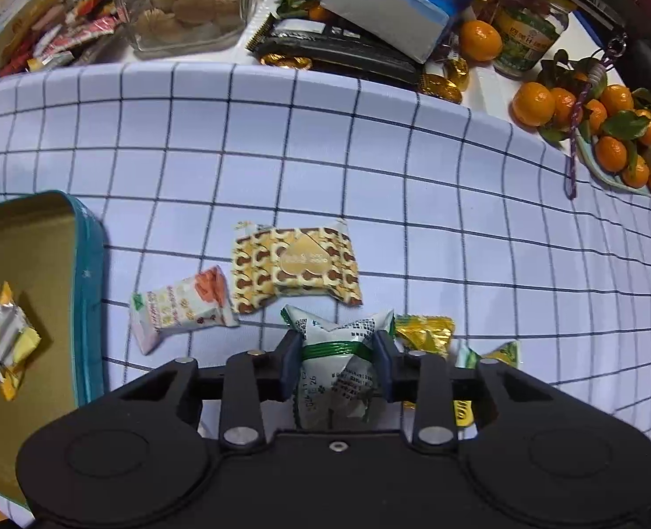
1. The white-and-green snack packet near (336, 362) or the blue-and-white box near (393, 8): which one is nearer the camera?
Closer: the white-and-green snack packet
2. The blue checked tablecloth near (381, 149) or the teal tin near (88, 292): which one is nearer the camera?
Closer: the teal tin
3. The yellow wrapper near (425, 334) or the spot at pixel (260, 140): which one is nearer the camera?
Closer: the yellow wrapper near (425, 334)
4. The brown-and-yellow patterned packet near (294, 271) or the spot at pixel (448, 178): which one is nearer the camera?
Closer: the brown-and-yellow patterned packet near (294, 271)
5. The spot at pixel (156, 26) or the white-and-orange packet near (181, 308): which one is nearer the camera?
Closer: the white-and-orange packet near (181, 308)
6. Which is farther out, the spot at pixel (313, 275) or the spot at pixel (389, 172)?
It would be the spot at pixel (389, 172).
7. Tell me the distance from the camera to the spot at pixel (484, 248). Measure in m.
0.201 m, roughly.
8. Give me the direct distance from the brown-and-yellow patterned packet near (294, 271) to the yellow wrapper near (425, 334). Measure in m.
0.075 m
